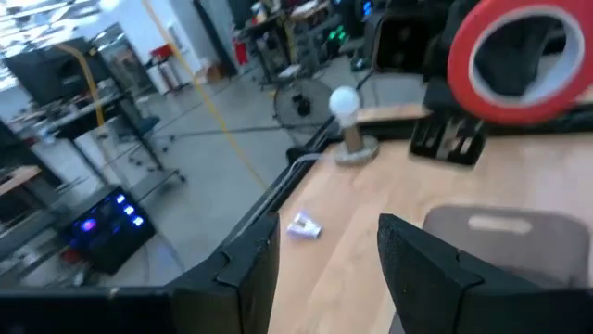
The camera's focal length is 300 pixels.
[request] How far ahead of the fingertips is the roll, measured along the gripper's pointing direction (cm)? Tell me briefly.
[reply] Close to 5.3 centimetres.
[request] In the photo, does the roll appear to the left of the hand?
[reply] no
